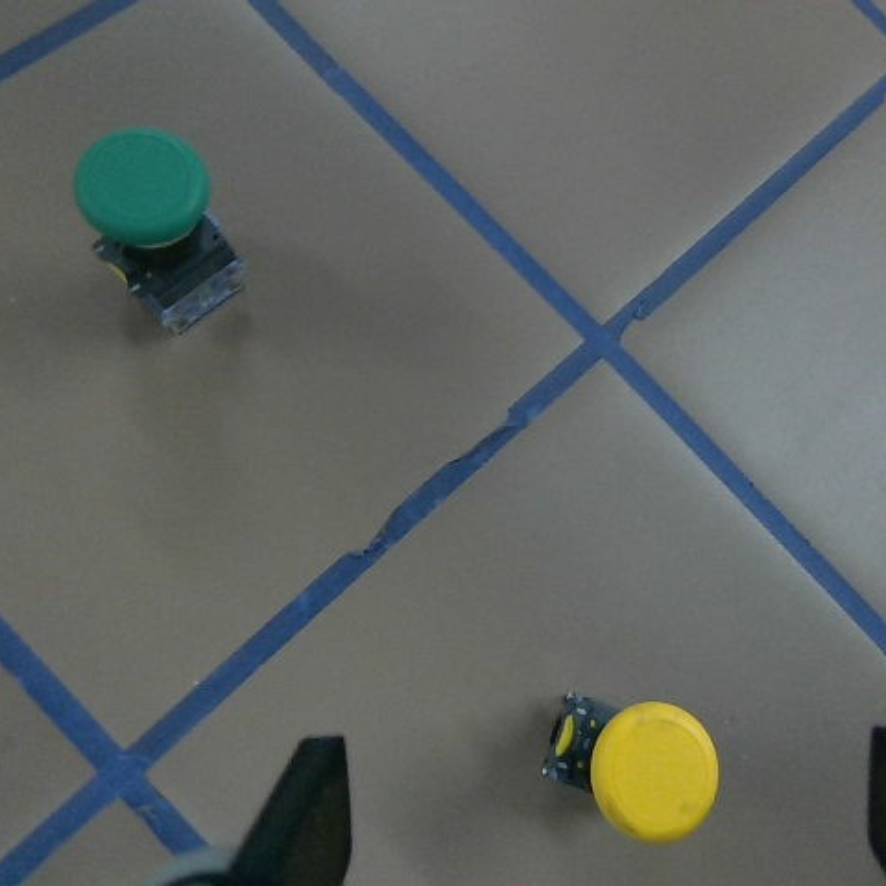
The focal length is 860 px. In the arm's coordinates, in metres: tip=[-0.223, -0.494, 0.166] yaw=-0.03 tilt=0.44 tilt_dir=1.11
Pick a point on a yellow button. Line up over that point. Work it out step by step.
Yellow button: pixel (656, 766)
Where the gripper would land: (488, 725)
Error right in the image: about 0.039 m
Error up in the image: about -0.010 m
Image right, in the arm's axes = (cos(yaw), sin(yaw)) = (cos(-0.03), sin(-0.03)) = (1.000, -0.030)
Image up, in the arm's axes = (-sin(yaw), cos(yaw)) = (0.030, 1.000)
Move = error right * image right + error up * image up = 0.039 * (1.000, -0.030) + (-0.010) * (0.030, 1.000) = (0.039, -0.011) m
Goal = tip + move = (-0.223, -0.494) + (0.039, -0.011) = (-0.184, -0.505) m
Length of the move = sqrt(0.039^2 + (-0.011)^2) = 0.041 m
Lined up already (within 0.02 m)? 0.041 >= 0.02, so no
